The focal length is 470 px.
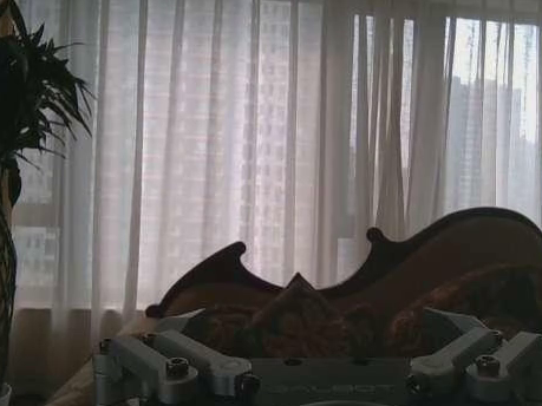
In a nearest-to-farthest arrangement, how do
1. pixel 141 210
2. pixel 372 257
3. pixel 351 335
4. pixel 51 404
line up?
pixel 51 404 → pixel 351 335 → pixel 372 257 → pixel 141 210

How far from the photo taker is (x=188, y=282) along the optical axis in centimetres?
178.7

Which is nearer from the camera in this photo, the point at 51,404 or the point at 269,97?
the point at 51,404

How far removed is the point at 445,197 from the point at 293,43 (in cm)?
117.4

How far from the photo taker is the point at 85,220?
2378mm

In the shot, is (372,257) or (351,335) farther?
(372,257)

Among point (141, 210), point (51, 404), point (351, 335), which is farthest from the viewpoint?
point (141, 210)

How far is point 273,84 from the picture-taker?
243.8cm

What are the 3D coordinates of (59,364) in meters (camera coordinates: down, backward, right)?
(0.816, -2.364, -1.068)

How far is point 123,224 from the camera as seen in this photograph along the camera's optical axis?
7.805 feet

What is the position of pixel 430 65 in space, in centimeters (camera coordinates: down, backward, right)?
(-75.9, -251.7, 87.7)

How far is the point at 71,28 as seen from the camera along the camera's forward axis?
238.6 centimetres

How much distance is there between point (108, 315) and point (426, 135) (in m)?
1.930

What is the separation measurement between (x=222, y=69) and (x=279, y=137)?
45.8cm

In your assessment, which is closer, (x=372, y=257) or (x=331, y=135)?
(x=372, y=257)

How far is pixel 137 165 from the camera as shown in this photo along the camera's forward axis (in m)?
2.380

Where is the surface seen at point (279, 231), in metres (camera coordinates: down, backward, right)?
(0.150, -2.429, 0.044)

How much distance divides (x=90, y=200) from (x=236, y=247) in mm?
967

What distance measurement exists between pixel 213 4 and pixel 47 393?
2.158m

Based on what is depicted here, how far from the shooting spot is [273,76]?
7.999ft

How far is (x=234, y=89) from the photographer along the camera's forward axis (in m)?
2.425

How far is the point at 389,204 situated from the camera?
8.038 ft

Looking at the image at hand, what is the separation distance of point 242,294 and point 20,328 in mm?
1323
